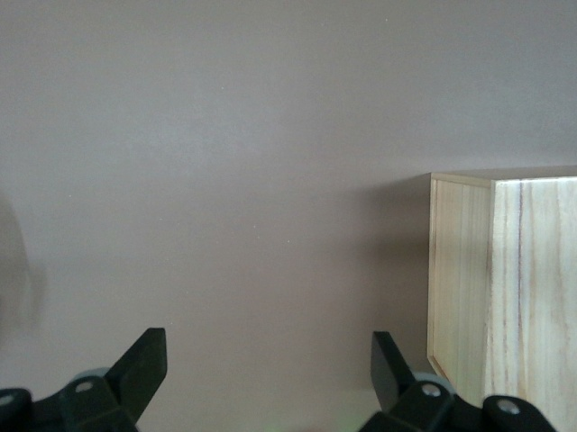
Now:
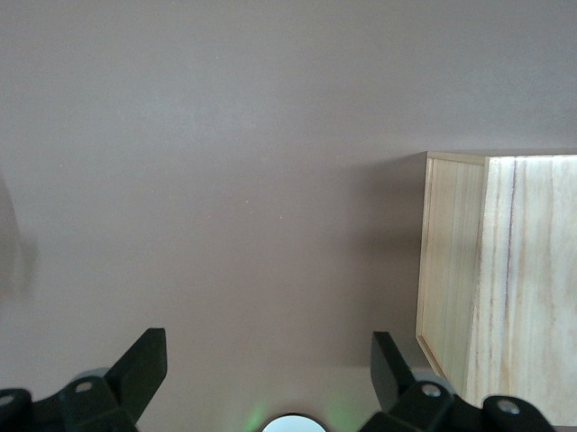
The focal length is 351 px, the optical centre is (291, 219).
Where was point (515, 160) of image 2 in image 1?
[520, 183]
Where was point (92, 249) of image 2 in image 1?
[101, 277]
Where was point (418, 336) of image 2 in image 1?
[430, 356]
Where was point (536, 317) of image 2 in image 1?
[550, 337]
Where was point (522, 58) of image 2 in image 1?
[519, 81]
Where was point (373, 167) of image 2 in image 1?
[378, 189]
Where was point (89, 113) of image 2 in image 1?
[98, 144]
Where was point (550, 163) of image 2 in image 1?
[555, 184]
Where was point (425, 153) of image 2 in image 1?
[428, 174]
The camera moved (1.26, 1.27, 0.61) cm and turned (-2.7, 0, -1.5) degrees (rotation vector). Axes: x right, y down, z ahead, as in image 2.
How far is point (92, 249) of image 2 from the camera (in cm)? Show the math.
Match in image 1: (101, 277)
Lens distortion: small
Without the rotation = (101, 277) rotated by (2.7, 0, 1.5) degrees = (101, 255)
Disparity in x = 101 - 92 = 9 px, too small to triangulate
Depth by eye: about 64.9 cm
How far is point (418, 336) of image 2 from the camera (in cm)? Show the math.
Match in image 1: (430, 356)
Lens distortion: small
Without the rotation = (430, 356) rotated by (2.7, 0, 1.5) degrees = (424, 341)
Disparity in x = 424 - 418 = 6 px, too small to triangulate
Depth by eye: about 64.3 cm
